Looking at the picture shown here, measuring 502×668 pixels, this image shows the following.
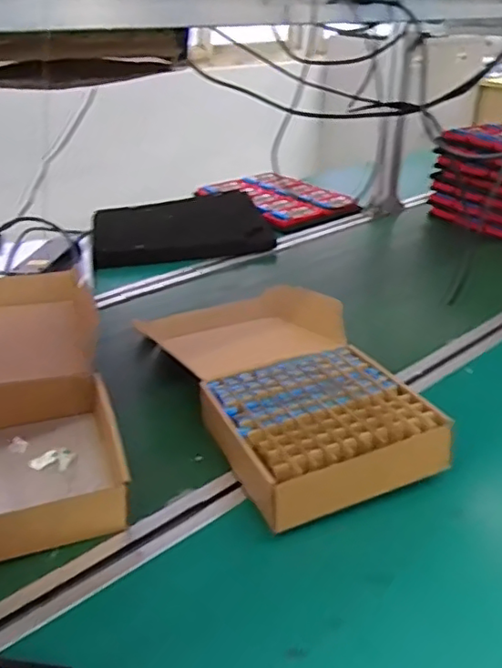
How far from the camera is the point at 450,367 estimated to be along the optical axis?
0.826m

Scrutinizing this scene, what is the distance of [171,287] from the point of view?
1029 millimetres

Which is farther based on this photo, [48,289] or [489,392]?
[48,289]

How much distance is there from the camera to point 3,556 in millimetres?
545

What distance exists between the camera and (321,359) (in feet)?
2.424

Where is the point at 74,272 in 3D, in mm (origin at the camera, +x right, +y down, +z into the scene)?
(-260, -92, 876)

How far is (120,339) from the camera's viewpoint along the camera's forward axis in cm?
87.2

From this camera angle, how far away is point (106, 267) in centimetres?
106.6

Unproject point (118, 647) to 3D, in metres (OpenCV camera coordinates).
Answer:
(-0.102, 0.236, 0.496)

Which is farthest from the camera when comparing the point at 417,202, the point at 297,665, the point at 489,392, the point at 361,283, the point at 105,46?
the point at 417,202

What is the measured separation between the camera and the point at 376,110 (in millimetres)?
824

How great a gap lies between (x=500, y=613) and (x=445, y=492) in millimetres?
126

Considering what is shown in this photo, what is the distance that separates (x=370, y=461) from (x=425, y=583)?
0.349ft

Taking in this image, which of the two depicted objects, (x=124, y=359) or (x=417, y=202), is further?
(x=417, y=202)

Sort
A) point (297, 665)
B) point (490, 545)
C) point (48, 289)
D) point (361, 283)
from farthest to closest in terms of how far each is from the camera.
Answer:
1. point (361, 283)
2. point (48, 289)
3. point (490, 545)
4. point (297, 665)

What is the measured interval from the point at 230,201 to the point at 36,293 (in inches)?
22.42

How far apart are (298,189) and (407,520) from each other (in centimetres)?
101.7

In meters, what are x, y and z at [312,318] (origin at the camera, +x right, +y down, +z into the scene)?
(0.081, -0.024, 0.797)

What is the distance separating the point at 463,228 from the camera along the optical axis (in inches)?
52.49

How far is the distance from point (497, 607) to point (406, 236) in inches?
37.50

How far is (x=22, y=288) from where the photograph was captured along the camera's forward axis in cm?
85.0

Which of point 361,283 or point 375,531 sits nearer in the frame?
point 375,531

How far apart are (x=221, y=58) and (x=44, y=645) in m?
2.645
